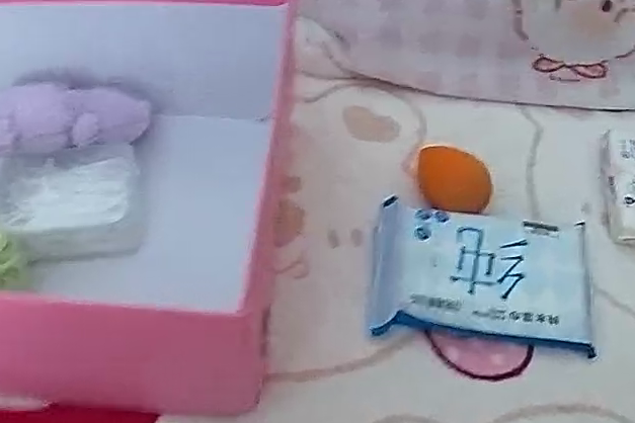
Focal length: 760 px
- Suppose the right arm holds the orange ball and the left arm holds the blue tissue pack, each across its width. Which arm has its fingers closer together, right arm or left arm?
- right arm
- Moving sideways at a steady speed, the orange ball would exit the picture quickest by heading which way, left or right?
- right
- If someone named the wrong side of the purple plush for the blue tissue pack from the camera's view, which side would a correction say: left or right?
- right
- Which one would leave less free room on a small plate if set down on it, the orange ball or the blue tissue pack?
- the blue tissue pack
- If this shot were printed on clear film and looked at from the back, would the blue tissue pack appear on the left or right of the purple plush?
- left
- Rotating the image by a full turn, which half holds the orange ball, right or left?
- right
